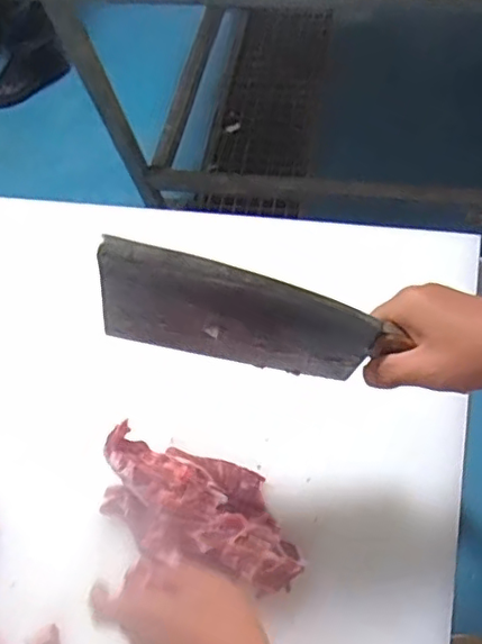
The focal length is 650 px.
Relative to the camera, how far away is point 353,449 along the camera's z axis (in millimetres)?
596

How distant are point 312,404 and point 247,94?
1496 millimetres

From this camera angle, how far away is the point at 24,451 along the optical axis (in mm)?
645

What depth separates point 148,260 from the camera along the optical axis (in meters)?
0.422

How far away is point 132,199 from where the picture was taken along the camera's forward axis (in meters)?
1.610

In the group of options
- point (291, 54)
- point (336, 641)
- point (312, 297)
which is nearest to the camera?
point (312, 297)

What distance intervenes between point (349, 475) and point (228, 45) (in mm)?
1484

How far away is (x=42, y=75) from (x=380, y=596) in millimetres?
1765

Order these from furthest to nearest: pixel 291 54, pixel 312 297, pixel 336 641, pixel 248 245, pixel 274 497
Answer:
1. pixel 291 54
2. pixel 248 245
3. pixel 274 497
4. pixel 336 641
5. pixel 312 297

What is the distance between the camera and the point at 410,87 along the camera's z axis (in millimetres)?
1548

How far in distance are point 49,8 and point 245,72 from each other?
79.1 centimetres

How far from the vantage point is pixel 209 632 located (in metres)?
0.438

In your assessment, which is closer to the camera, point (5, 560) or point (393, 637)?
point (393, 637)

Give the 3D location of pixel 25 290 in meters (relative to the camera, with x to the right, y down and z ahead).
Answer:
(-0.234, -0.032, 0.751)

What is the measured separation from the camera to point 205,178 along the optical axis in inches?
63.40

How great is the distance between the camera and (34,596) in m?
0.591

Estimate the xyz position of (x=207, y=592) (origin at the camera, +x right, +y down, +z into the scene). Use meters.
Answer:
(-0.025, 0.202, 0.473)

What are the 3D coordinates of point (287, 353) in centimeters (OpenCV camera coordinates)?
(3.7, 2.5, 50.0)

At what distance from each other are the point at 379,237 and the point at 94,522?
412 millimetres

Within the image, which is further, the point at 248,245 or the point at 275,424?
the point at 248,245

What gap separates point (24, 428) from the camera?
2.158 feet

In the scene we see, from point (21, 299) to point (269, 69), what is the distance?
53.46 inches

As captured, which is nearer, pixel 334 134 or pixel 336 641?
pixel 336 641
